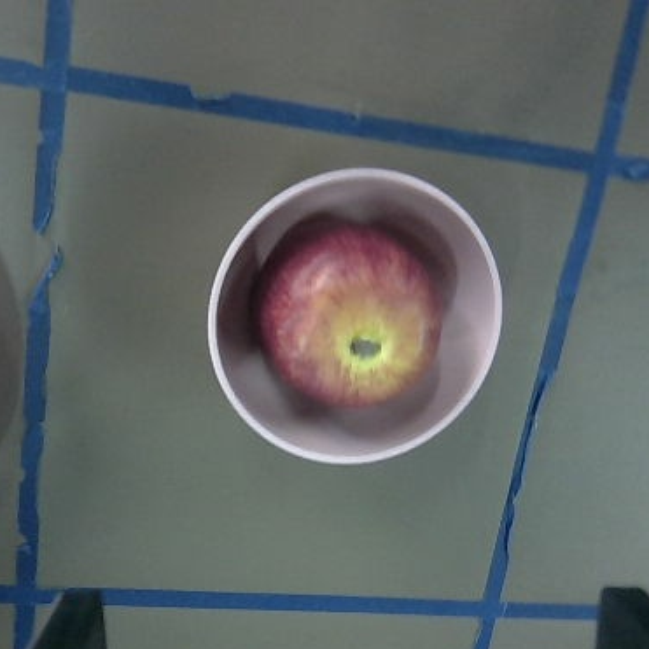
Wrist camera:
[INFO] Up/down (gripper camera) from the gripper axis to the apple: up
[INFO] the apple approach depth from the fingertips (centimetres): 15.9
